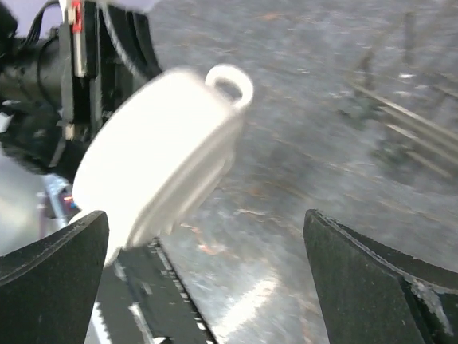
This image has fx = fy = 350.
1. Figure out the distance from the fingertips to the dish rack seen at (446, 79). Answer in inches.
13.8 in
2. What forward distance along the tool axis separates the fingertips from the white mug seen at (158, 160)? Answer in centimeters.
2.8 cm
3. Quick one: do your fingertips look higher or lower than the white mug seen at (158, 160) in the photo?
Lower
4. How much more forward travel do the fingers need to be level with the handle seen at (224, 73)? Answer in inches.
4.4 in
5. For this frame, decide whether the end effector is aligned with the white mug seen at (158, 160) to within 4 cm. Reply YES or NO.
YES
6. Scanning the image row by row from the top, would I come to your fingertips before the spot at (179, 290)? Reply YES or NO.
YES
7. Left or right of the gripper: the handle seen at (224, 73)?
Right
